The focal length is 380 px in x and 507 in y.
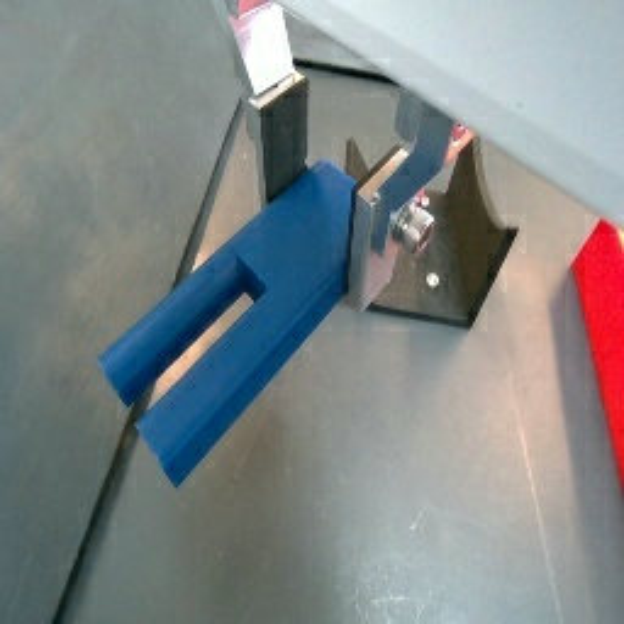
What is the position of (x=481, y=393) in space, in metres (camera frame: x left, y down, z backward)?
(-0.123, 0.043, -0.263)

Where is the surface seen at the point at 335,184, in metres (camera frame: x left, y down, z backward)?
(-0.012, -0.037, -0.147)

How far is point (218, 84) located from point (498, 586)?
399mm

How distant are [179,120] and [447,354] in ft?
0.874

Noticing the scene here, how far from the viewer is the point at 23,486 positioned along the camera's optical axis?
0.178 m

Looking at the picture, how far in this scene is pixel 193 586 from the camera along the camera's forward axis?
0.632ft

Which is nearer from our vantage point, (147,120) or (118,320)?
(118,320)

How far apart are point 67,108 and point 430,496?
0.975 ft

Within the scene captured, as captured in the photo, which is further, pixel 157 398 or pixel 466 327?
pixel 466 327

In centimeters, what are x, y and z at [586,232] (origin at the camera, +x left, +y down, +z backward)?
(-27.0, -5.7, -36.1)

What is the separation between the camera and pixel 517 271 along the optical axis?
327mm

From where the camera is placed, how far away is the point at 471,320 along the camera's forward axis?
0.938 feet

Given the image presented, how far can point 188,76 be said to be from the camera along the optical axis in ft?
1.183

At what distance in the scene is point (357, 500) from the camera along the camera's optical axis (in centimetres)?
22.0

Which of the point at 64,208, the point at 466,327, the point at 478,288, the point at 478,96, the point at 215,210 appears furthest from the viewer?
the point at 215,210

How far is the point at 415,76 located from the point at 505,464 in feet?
0.745

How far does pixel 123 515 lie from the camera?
0.207 meters

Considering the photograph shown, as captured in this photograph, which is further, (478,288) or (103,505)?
(478,288)

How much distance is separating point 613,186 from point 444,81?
1.08 inches

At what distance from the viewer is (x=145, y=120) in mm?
300

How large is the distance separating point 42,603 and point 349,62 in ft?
1.597

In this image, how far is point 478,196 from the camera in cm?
28.5

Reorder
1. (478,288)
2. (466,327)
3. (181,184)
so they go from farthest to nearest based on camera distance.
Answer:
(181,184) → (466,327) → (478,288)
